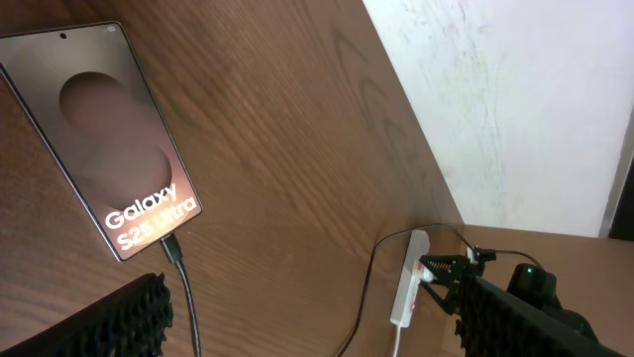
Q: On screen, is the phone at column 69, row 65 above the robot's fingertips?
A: Yes.
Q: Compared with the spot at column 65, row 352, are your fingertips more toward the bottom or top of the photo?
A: Top.
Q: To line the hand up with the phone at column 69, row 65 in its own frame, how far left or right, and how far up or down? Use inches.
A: Left: 6.4 inches, then up: 1.8 inches.
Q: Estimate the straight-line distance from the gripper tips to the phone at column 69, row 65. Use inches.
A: 8.9 inches.
